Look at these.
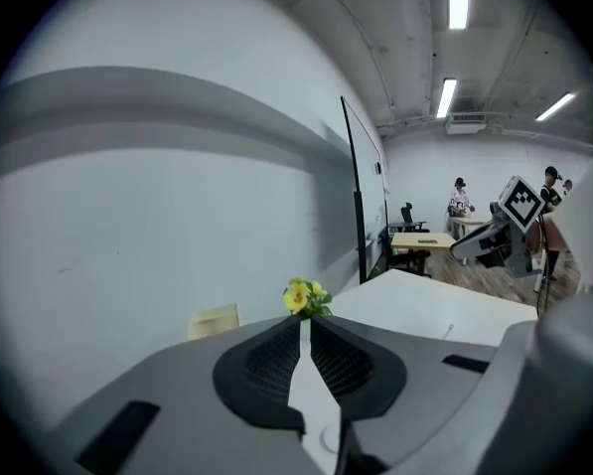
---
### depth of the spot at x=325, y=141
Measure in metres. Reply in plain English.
Close to 0.83m.

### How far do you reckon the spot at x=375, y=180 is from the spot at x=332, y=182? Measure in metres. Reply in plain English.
Roughly 0.42m in a straight line.

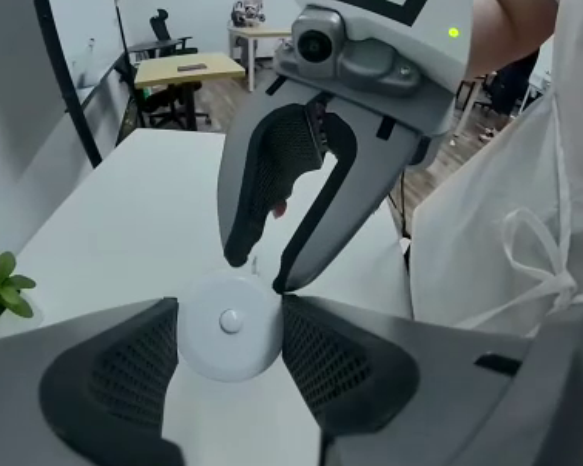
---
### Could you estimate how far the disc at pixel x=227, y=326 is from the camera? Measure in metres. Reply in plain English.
Approximately 0.09m.

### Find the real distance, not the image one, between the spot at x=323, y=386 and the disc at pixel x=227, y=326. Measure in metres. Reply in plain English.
Just about 0.04m.

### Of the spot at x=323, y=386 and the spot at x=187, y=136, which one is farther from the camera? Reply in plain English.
The spot at x=187, y=136 is the more distant one.

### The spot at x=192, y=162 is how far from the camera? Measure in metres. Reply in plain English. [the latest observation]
Somewhere near 0.43m.

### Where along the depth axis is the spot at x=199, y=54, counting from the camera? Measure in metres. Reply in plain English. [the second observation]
Close to 1.27m.

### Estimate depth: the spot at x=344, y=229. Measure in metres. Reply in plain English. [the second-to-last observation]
Roughly 1.38m.

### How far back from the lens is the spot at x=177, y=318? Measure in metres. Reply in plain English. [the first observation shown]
Estimated at 0.38m.

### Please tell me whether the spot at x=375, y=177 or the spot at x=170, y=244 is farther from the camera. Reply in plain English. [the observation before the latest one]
That's the spot at x=375, y=177.

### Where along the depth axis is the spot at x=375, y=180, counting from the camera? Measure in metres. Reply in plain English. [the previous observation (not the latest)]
It's about 1.21m away.

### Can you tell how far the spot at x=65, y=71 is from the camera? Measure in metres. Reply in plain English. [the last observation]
It's 0.30m away.

